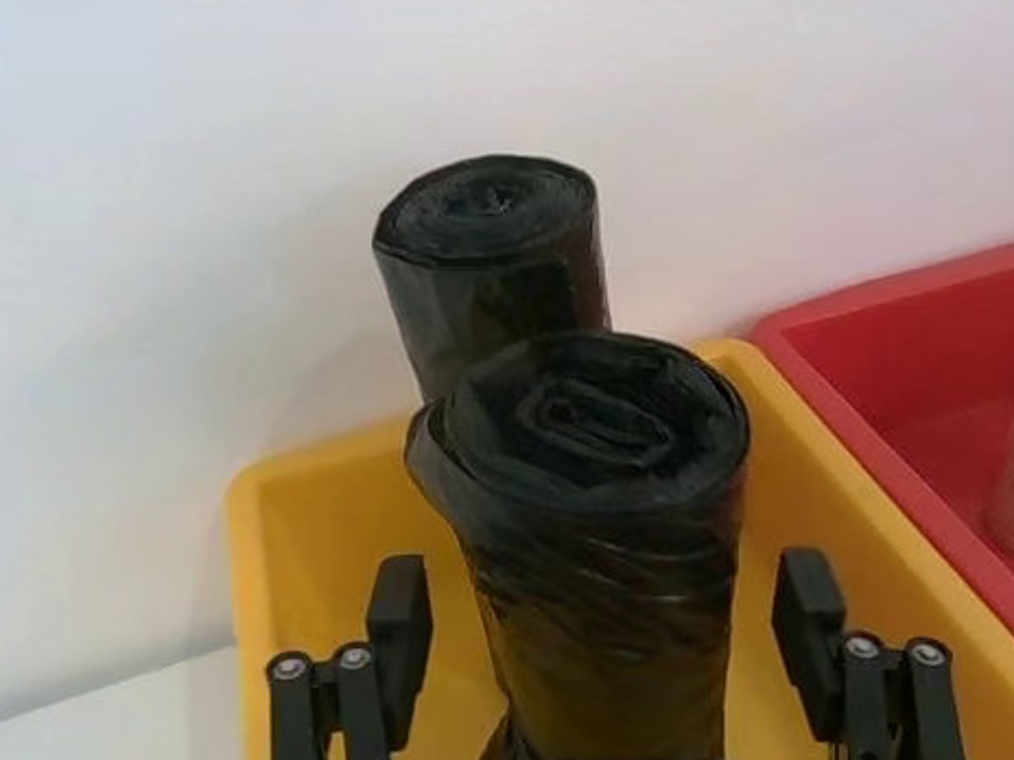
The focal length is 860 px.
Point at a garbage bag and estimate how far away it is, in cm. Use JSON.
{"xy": [486, 245], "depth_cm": 17.5}
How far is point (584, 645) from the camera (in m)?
0.135
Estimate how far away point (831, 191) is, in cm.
30.1
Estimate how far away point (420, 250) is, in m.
0.176
